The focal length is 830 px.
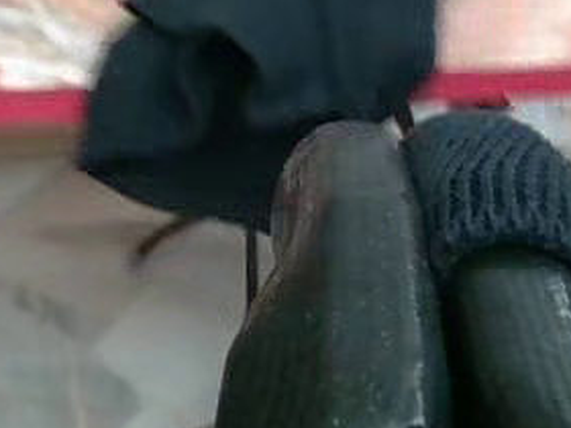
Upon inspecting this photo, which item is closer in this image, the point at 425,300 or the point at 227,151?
the point at 425,300

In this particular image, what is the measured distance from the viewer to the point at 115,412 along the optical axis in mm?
1090

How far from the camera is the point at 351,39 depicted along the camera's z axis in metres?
0.359

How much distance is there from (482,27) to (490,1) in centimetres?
3.0

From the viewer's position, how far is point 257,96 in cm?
34.1

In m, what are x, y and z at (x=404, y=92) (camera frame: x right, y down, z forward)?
(0.053, -0.054, 0.362)

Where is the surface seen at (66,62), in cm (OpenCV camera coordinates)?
(-10.1, -7.1, 38.6)

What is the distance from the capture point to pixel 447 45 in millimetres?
392

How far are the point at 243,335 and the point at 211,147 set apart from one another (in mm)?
298

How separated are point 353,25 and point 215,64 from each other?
64 mm

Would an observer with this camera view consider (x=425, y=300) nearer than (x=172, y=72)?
Yes

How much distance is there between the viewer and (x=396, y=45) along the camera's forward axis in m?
0.363

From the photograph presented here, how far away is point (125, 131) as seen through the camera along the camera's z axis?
36.2 cm

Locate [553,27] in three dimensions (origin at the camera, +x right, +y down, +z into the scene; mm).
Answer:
(136, -94, 404)

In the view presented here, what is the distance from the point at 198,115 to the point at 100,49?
7.2cm

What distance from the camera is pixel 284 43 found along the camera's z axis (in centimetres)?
34.6

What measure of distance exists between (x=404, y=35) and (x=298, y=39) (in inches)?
2.06

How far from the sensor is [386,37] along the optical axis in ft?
1.195

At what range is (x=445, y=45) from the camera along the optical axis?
1.286ft

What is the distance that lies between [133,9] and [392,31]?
117 mm
